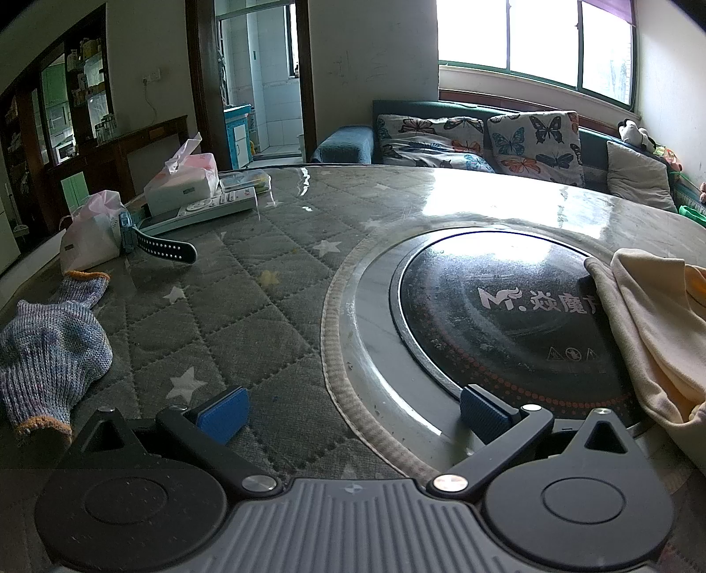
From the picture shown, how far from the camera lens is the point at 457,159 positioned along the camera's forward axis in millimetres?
1436

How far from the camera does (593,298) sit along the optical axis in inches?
8.78

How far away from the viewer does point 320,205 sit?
0.363 metres

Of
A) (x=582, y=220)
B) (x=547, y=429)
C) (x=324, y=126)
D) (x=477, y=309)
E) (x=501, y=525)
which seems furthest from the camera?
(x=324, y=126)

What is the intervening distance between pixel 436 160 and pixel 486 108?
0.666 metres

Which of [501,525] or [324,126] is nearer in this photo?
[501,525]

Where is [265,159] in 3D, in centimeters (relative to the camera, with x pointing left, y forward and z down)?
(92.4, 303.3, -156.3)

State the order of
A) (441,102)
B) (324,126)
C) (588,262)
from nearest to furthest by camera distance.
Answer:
(588,262)
(441,102)
(324,126)

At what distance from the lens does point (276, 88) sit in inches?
114.70

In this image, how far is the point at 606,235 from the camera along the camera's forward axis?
314 millimetres

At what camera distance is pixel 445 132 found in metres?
1.564

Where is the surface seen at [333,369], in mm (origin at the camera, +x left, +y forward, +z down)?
(12, 176, 32)

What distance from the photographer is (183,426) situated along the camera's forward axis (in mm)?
81

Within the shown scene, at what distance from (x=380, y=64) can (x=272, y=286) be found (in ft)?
6.654

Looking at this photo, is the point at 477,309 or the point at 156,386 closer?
the point at 156,386

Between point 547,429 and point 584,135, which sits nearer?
point 547,429

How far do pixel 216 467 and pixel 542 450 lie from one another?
0.091m

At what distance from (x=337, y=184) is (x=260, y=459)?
376mm

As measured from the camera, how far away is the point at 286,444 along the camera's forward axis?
14.0 cm

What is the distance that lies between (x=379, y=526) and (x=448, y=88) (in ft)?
7.635

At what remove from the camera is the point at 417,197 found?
1.242 feet

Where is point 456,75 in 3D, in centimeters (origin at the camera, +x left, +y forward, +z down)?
(-68.8, 172.3, -160.6)

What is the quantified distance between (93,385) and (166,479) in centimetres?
17.0
